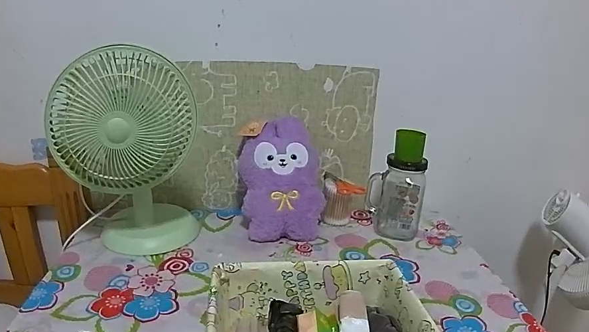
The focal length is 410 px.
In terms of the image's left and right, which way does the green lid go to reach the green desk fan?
left
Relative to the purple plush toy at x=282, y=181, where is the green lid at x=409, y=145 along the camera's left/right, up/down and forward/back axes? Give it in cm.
right 20.9 cm, then up 5.9 cm, then back 2.6 cm
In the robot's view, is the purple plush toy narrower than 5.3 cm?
no
